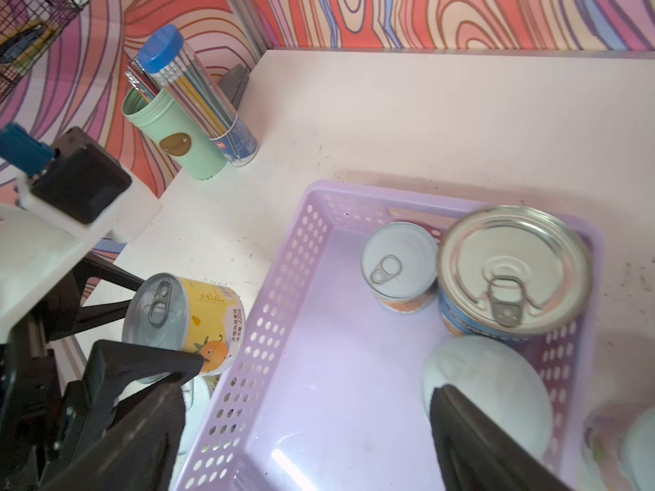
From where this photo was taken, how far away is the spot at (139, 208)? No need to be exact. about 15 centimetres
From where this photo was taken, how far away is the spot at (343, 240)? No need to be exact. about 38 centimetres
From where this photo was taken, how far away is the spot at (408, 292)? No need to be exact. about 26 centimetres
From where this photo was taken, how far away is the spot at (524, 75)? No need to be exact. about 39 centimetres
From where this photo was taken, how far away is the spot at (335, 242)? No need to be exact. about 38 centimetres
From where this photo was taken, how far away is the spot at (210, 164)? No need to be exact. about 52 centimetres
